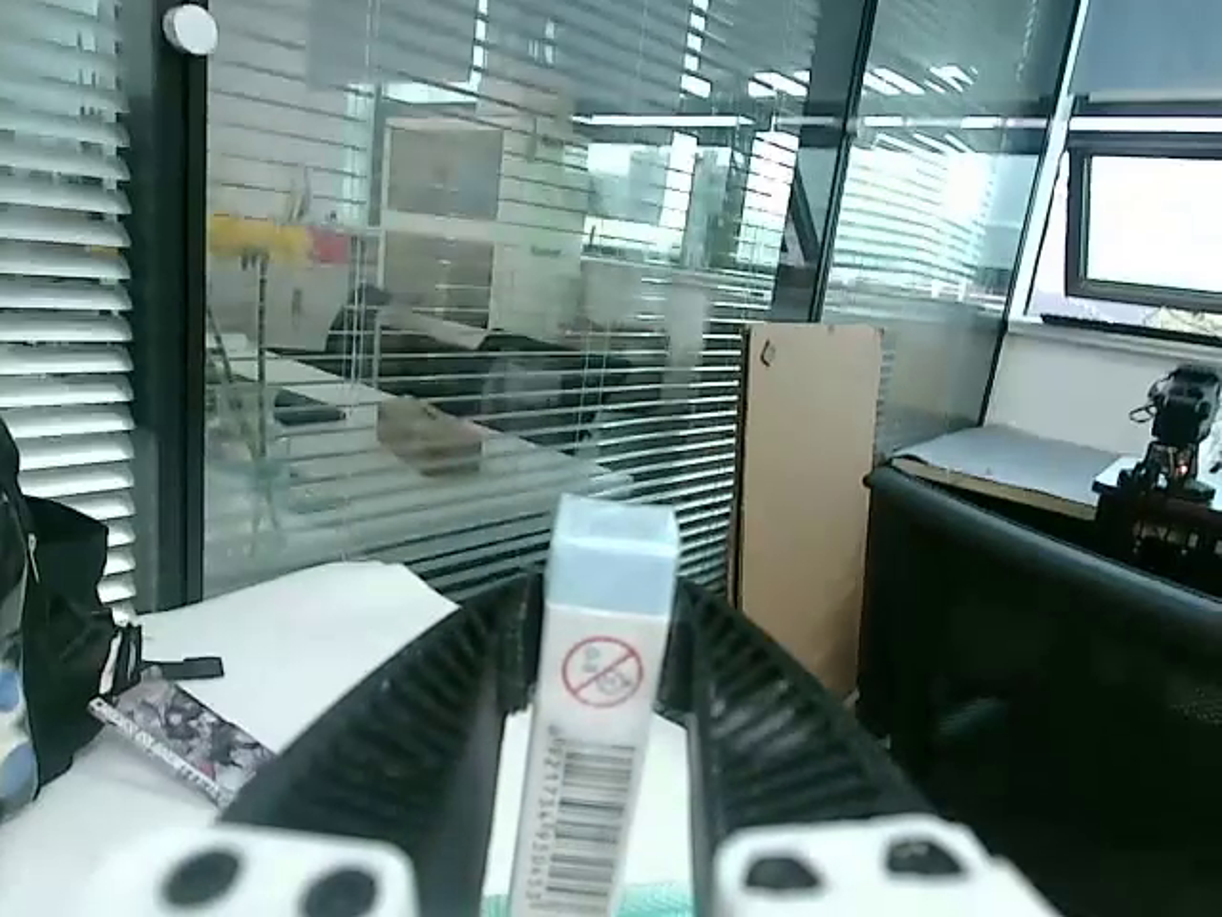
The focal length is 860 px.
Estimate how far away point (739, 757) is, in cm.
9.4
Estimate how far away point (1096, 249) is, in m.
2.09
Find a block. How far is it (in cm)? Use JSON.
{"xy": [602, 734], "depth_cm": 13.2}
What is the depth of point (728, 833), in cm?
8.2
